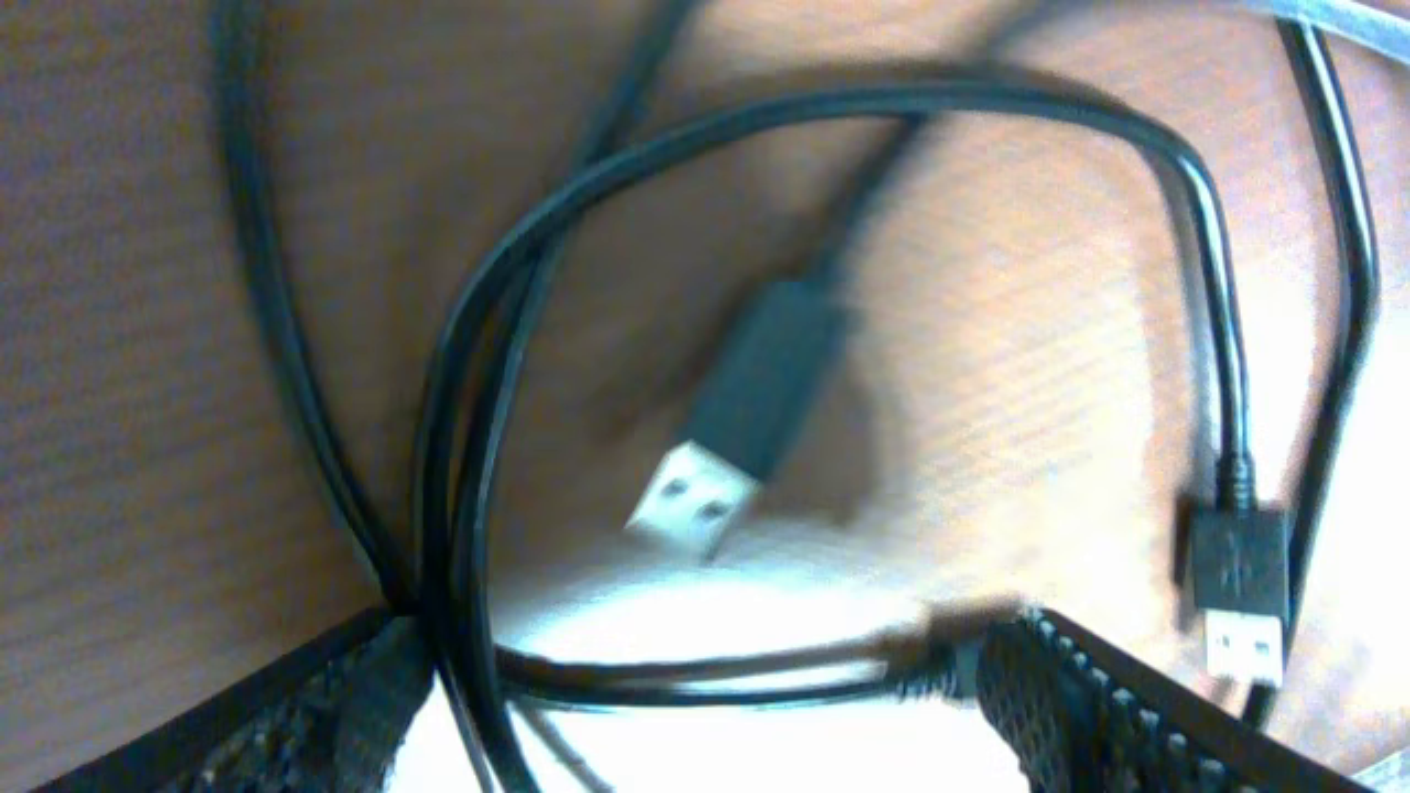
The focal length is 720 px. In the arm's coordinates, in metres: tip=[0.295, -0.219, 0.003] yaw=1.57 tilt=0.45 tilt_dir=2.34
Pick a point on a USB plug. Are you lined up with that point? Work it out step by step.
USB plug: at (741, 428)
Where the gripper would land: (672, 605)
Gap right in the picture ≈ 0.008 m
Gap up in the picture ≈ 0.028 m
Picture right, in the arm's axes = (cos(yaw), sin(yaw)) = (cos(1.57), sin(1.57)) = (0.001, 1.000)
Picture up, in the arm's axes = (-sin(yaw), cos(yaw)) = (-1.000, 0.001)
Move = gap right × picture right + gap up × picture up = 0.008 × (0.001, 1.000) + 0.028 × (-1.000, 0.001) = (-0.028, 0.008) m
New position = tip + move = (0.295, -0.219) + (-0.028, 0.008) = (0.267, -0.211) m
Distance to move = √((-0.028)² + 0.008²) = 0.029 m
Lined up (within 0.02 m)? 0.029 ≥ 0.02, so no
